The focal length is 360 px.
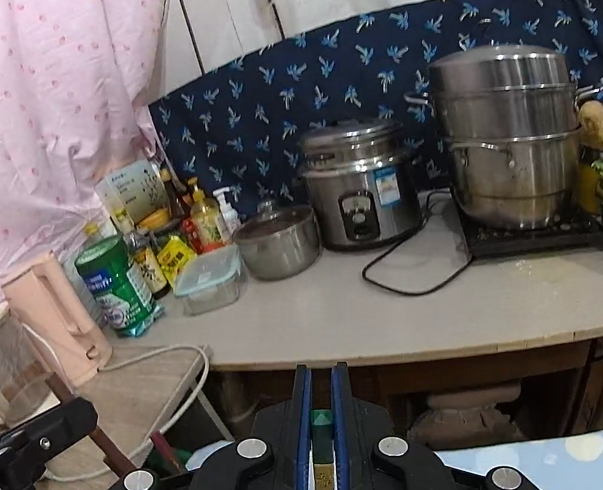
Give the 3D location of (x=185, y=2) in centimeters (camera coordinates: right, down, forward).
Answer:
(-38.9, -81.2, 96.8)

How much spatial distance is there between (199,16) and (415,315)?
1.089 m

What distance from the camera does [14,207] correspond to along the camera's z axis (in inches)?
23.61

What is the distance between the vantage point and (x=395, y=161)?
707mm

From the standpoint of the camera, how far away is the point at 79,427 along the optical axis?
0.134 meters

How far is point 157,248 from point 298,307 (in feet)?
1.490

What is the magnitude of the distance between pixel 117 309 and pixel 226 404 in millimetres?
310

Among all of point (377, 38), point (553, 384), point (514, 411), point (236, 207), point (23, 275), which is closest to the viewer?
point (23, 275)

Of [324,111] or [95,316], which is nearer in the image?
[95,316]

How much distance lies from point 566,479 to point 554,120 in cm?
52.3

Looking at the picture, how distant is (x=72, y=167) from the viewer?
2.675 ft

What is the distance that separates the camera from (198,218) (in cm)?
94.9

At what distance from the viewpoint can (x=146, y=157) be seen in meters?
1.092

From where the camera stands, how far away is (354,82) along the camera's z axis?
0.873 m

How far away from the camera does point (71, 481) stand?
13.62 inches

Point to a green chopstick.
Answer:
[322, 457]

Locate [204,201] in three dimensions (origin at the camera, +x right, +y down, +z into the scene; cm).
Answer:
(-25.8, -11.8, 95.3)

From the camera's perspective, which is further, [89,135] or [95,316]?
[89,135]
